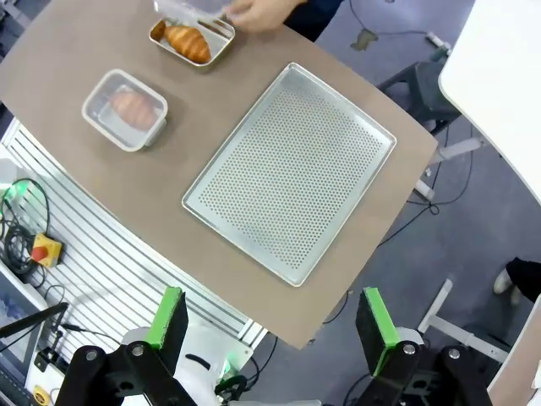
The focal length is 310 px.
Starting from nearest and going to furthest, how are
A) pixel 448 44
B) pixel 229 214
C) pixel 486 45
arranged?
pixel 229 214 → pixel 486 45 → pixel 448 44

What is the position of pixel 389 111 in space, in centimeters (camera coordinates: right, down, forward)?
(28.3, -23.2, 66.9)

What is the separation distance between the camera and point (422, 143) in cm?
67.2

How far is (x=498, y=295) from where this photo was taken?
5.352 ft

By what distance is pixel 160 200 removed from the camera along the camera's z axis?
623 millimetres

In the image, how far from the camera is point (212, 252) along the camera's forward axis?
0.626 meters

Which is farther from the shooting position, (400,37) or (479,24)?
(400,37)

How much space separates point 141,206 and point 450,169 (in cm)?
171.1

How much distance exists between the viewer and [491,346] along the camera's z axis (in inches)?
40.79

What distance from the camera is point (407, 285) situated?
1.583m

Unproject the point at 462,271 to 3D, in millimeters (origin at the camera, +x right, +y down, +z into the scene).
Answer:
(1192, 390, 1614)

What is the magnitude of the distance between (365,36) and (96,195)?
1.743m

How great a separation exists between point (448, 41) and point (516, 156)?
150.8 centimetres

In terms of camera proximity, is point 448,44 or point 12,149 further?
point 448,44

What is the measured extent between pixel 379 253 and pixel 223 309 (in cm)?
108.6

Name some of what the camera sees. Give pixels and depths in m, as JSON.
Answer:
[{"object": "open metal airtight container", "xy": [212, 40], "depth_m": 0.643}, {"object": "bread", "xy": [188, 41], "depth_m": 0.596}, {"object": "perforated metal tray", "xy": [289, 172], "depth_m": 0.644}]

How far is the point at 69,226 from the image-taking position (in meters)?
0.732

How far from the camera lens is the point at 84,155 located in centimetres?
61.4
